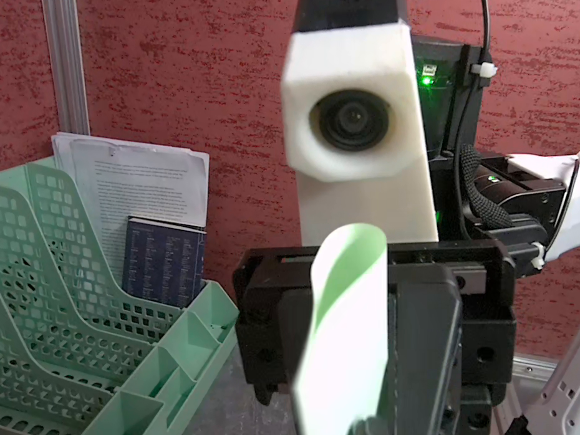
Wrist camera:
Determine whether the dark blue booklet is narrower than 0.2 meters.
Yes.
